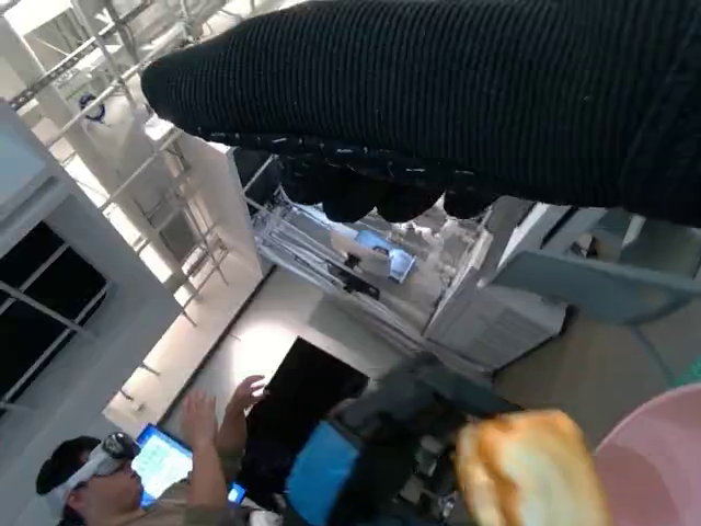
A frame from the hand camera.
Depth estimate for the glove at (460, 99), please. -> 8 centimetres
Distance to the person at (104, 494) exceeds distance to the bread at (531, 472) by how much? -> 87 centimetres
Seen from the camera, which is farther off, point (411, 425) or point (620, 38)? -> point (411, 425)
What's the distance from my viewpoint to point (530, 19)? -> 7 centimetres
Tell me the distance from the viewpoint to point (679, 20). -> 6 centimetres
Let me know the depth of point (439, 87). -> 8 centimetres
